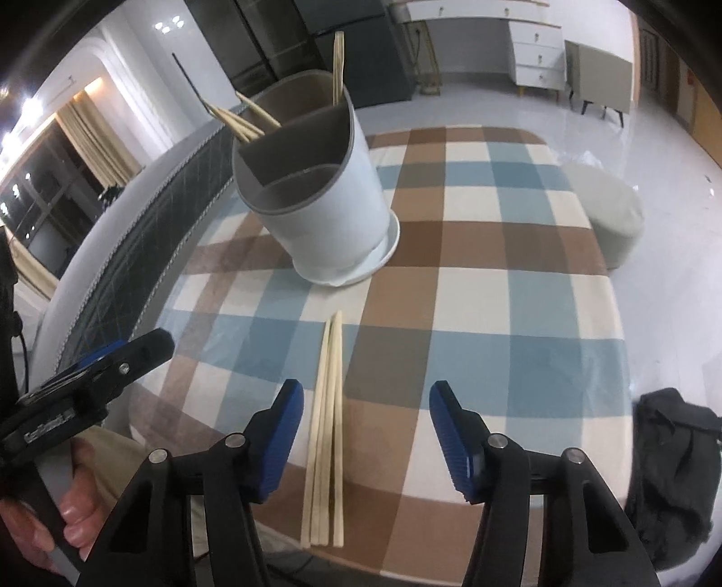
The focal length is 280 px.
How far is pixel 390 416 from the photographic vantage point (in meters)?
0.194

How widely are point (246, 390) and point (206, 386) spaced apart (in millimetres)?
61

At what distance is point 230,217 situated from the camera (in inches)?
16.93

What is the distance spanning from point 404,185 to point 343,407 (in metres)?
0.272

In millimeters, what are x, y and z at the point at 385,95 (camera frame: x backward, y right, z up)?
(-1411, 115, 1422)

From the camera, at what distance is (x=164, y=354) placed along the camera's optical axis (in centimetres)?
12.2

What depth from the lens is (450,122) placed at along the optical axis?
111.6cm

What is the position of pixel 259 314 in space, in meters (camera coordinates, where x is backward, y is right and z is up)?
(-0.285, -0.116, 0.000)

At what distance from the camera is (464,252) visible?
0.247 metres

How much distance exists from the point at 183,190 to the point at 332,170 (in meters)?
0.737

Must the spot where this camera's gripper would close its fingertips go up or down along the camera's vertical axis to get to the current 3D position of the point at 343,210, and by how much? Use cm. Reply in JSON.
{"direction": "up", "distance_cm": 11.2}

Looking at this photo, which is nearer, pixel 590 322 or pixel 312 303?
pixel 590 322

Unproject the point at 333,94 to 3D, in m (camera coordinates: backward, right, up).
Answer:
(-0.168, -0.027, 0.172)

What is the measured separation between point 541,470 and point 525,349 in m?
0.142

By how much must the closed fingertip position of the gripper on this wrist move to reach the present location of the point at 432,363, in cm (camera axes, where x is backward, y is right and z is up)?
(-7.6, 4.8, -0.1)

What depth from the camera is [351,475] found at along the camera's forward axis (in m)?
0.178

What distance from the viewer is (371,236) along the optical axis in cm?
23.0

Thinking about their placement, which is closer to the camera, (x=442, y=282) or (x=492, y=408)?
(x=492, y=408)

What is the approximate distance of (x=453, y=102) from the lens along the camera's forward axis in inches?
49.47

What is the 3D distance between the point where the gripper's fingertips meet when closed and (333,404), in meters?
0.090

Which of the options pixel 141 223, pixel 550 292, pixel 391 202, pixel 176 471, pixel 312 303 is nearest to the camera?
pixel 176 471

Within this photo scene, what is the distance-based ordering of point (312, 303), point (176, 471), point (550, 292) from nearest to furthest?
1. point (176, 471)
2. point (550, 292)
3. point (312, 303)

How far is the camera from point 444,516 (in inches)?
5.71

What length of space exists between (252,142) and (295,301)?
162 millimetres

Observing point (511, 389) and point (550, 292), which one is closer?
point (511, 389)

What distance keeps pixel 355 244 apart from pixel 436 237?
0.092m

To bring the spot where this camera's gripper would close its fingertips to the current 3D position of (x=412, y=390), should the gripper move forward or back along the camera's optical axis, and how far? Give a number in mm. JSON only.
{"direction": "forward", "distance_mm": 70}
